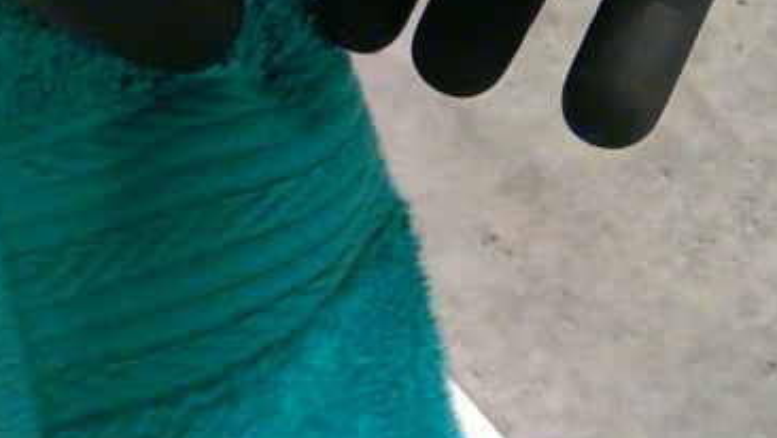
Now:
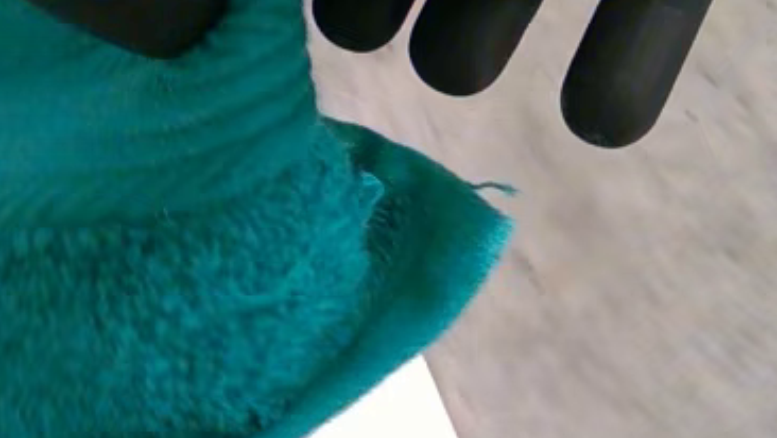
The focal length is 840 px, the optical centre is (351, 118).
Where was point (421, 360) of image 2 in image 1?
hidden
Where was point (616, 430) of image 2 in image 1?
[617, 356]
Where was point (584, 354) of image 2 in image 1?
[569, 299]
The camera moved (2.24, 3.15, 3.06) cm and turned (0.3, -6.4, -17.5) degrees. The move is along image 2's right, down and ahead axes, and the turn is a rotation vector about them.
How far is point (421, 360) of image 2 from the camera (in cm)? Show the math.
In image 1: hidden, so can't triangulate
Depth ~ 66.9 cm
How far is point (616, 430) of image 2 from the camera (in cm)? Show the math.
In image 1: (617, 356)
Lens distortion: small
Without the rotation = (617, 356) rotated by (-0.3, 6.4, 17.5) degrees = (634, 456)
Disparity in y = 456 - 430 = 26 px
Pixels from centre = 456 - 118 = 338 px
Depth = (focal length * move down - pixels from centre * move ahead) / disparity = (840 * 3.15 - 338 * 3.06) / 26 = (2646 - 1034.28) / 26 = 1611.72 / 26 = 62.0 cm
